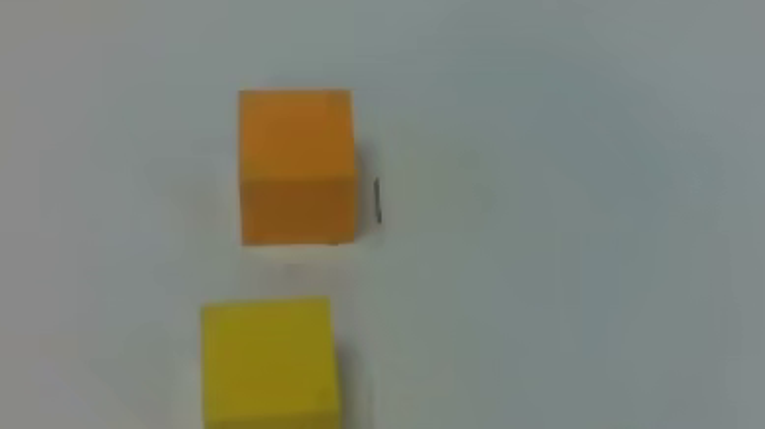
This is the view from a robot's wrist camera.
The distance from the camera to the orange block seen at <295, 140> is 15.7 in.
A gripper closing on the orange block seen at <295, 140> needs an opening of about 1.5 in.
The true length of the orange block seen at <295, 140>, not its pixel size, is 2.1 in.
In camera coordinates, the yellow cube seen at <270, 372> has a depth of 13.8 in.
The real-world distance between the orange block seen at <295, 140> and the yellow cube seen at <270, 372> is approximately 3.4 in.
